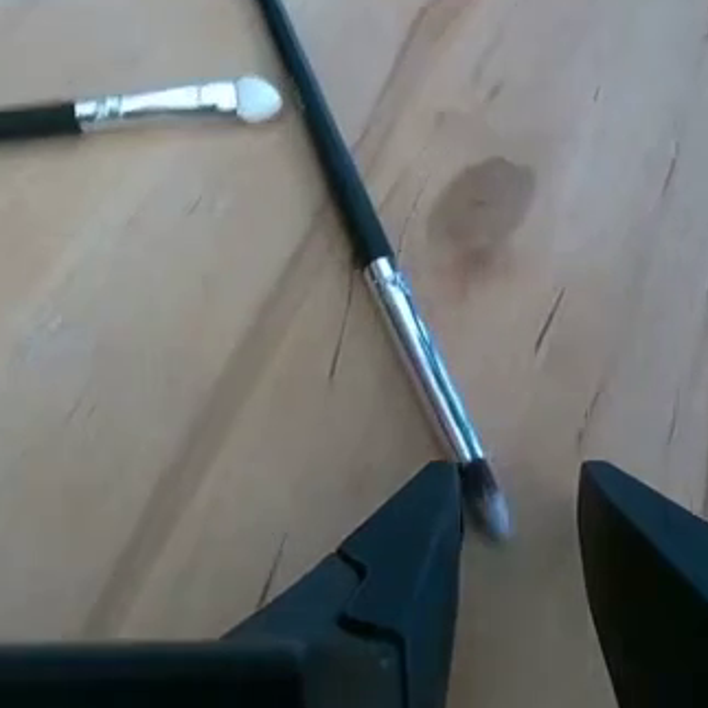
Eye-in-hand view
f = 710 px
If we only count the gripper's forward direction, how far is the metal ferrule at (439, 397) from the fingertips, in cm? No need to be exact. 1
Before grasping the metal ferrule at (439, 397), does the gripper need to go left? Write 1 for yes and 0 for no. 1
